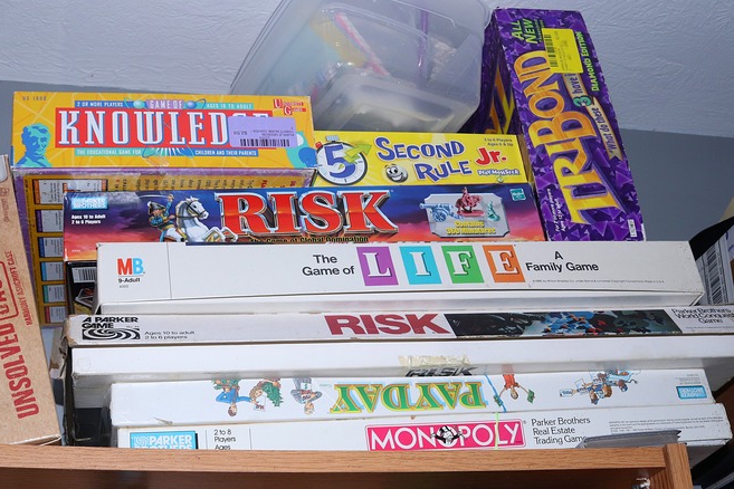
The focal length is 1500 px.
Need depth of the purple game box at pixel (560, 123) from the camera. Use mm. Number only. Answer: 1417
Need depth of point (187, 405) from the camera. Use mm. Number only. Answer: 1180
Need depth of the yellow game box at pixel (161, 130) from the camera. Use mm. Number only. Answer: 1328
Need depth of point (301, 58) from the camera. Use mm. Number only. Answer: 1438
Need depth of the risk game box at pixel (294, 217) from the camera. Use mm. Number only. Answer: 1307
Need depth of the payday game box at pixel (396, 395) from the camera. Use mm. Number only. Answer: 1214
